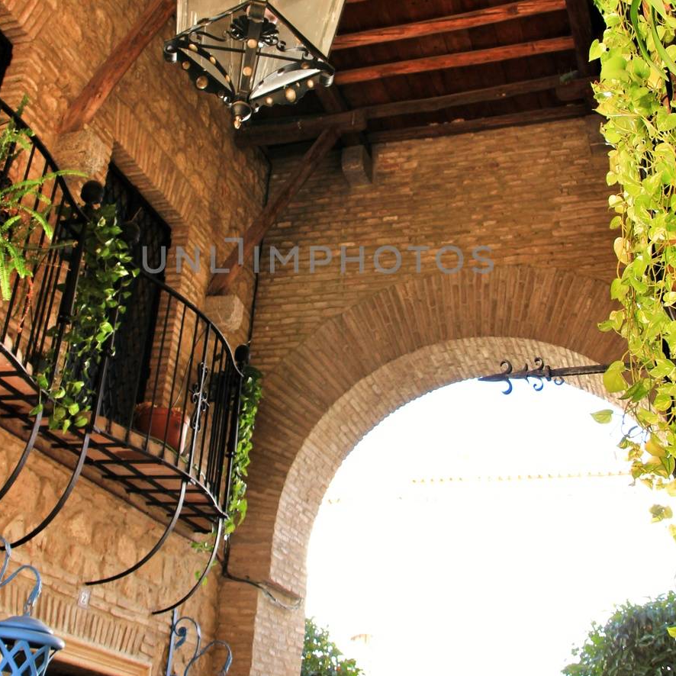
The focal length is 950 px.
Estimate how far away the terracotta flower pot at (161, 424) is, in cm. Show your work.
Edges: (134, 420), (187, 431)
True size ≈ 31.7 cm
Size in pixels = √((187 - 134)² + (431 - 420)²) = 54 px
Distance = focal length · true size / size in pixels = 950 · 31.7 / 54 = 557.7 cm
